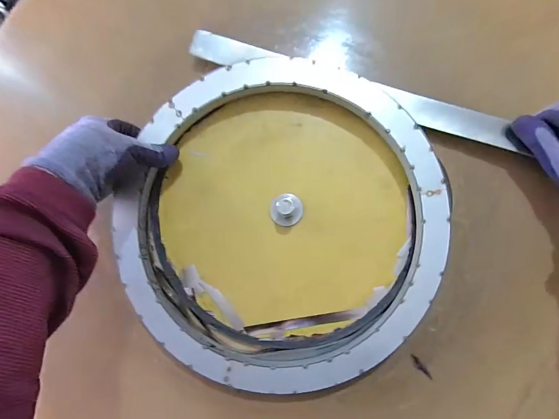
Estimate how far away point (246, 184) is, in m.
0.348
